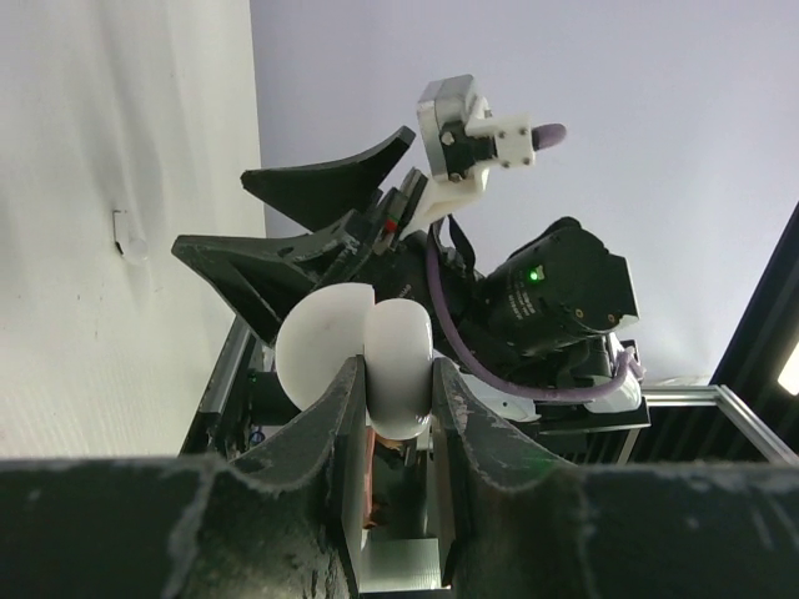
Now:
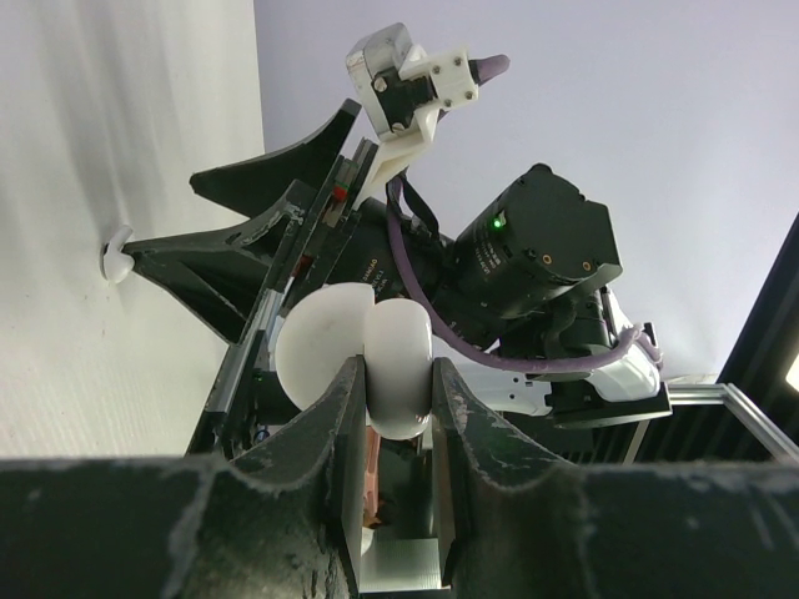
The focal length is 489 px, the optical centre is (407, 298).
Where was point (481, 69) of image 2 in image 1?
moved
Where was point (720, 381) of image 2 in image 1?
[713, 382]
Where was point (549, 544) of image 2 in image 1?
on the gripper
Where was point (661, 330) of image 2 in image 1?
[655, 331]
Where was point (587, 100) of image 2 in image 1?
[584, 101]
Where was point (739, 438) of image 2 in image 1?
[732, 439]
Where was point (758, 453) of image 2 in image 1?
[750, 454]
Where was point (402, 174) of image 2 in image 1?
moved
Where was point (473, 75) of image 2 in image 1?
moved
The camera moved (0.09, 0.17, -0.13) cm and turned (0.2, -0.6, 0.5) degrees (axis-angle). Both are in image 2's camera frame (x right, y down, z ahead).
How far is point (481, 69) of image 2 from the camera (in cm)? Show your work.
In image 1: it moved, so can't triangulate
Depth by eye: about 19.4 cm
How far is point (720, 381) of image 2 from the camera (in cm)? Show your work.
In image 1: (713, 382)
Lens distortion: small
Without the rotation = (713, 382) rotated by (-0.2, 0.6, -0.5) degrees = (721, 382)
Shift in x = 721 - 720 = 1 px, too small to triangulate
Depth by eye: about 105.4 cm
